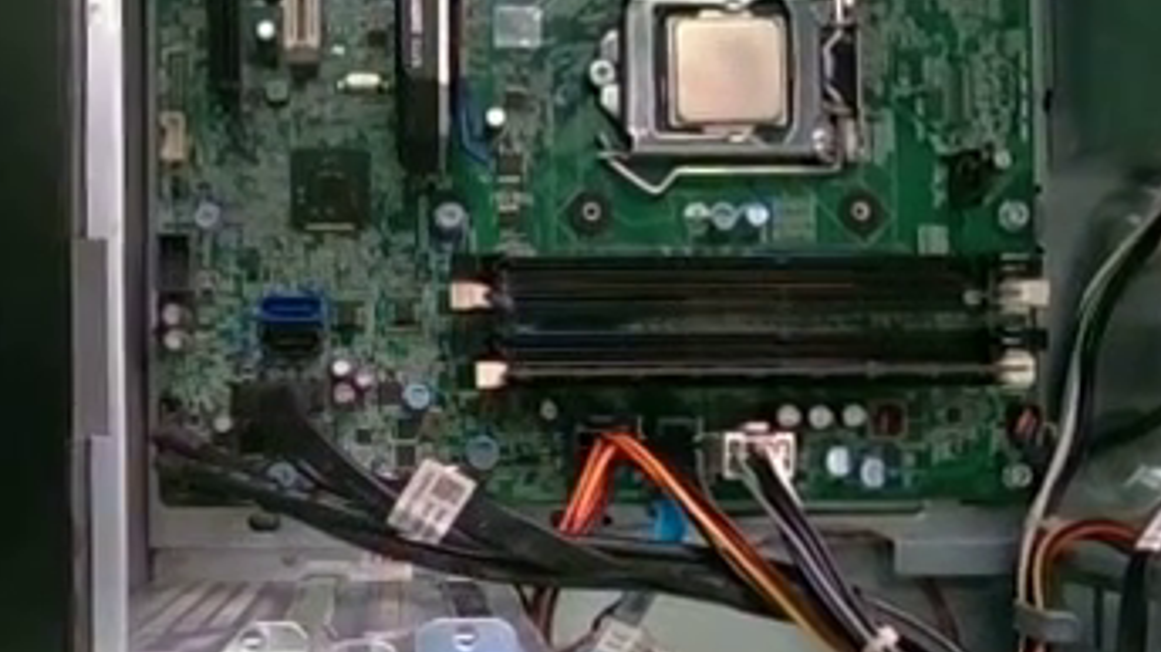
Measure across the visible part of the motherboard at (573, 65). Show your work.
True size ≈ 24.3 cm
Edges: (157, 61), (1031, 70)
Size in the image = √((1031 - 157)² + (70 - 61)²) = 874 px
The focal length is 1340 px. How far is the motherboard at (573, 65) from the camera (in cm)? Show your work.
Distance = focal length · true size / size in the image = 1340 · 24.3 / 874 = 37.3 cm
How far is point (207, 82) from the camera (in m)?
0.365
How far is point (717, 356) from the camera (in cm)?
35.9
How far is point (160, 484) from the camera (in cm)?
36.5
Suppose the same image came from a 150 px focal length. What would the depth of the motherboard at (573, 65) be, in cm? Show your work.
Distance = focal length · true size / size in the image = 150 · 24.3 / 874 = 4.2 cm
